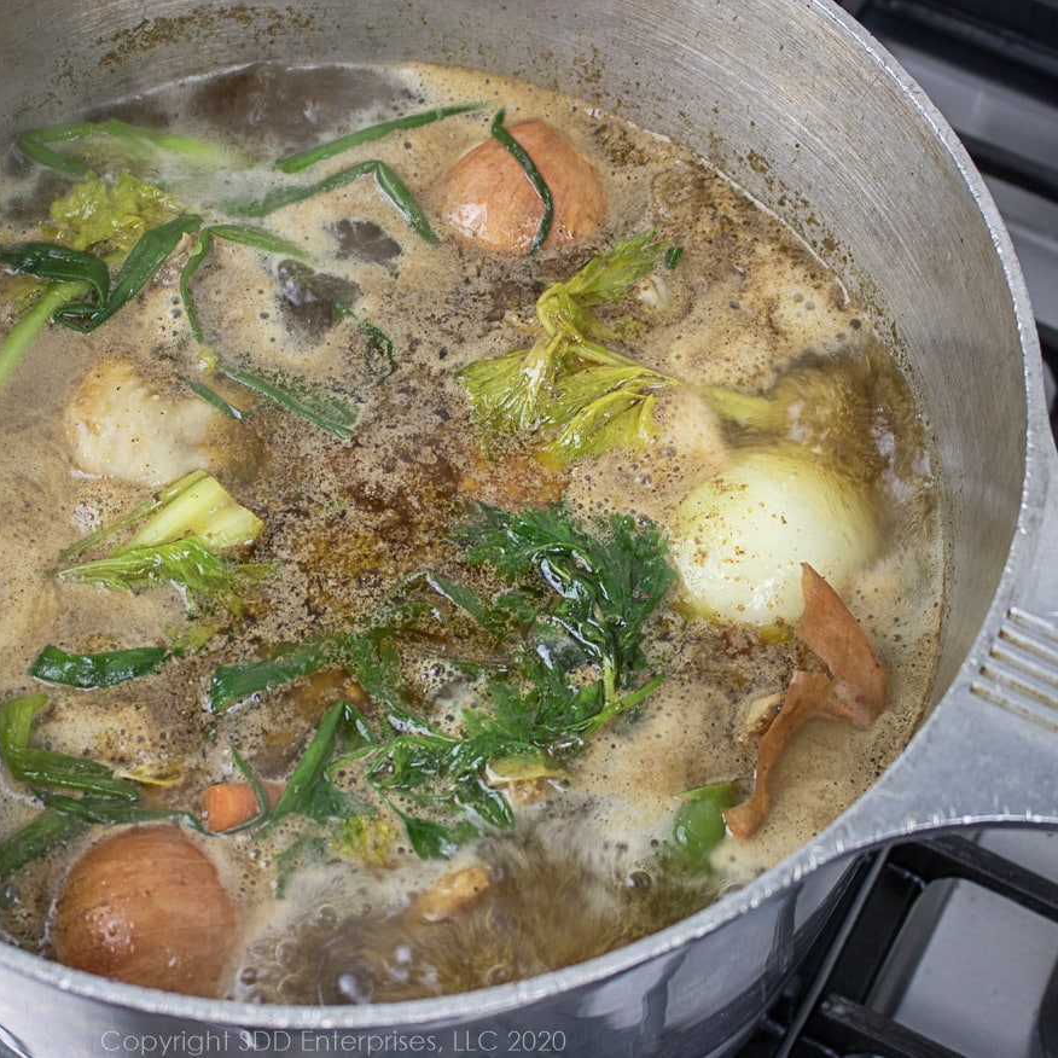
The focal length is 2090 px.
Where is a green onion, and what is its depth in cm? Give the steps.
Position in the image: (338, 181)
Endpoints: (225, 207), (418, 202)
Size in pixels = √((418 − 225)² + (207 − 202)²) = 193 px
True size ≈ 7.0 cm
Distance from the camera = focal length × true size / size in pixels = 2090 × 7.0 / 193 = 75.8 cm
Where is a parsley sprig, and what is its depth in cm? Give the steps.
Position in the image: (512, 680)
Endpoints: (268, 819), (664, 554)
Size in pixels = √((664 − 268)² + (819 − 554)²) = 476 px
True size ≈ 14.7 cm
Distance from the camera = focal length × true size / size in pixels = 2090 × 14.7 / 476 = 64.5 cm
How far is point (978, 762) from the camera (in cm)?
52.2
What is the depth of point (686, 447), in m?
0.687
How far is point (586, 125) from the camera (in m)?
0.787
